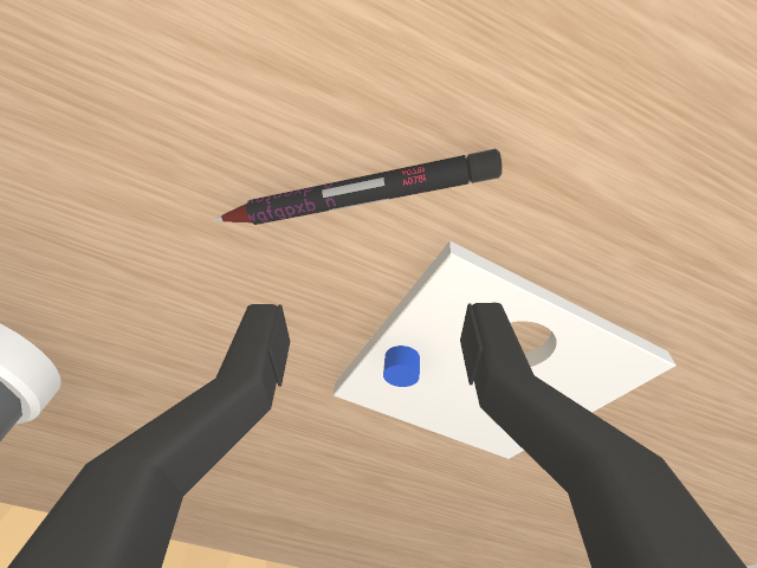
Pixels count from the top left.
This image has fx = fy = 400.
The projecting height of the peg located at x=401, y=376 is 11 millimeters.
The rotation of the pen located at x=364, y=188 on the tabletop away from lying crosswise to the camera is 15 degrees.
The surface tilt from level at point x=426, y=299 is 0 degrees.
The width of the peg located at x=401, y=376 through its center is 16 millimeters.
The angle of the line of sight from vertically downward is 42 degrees.
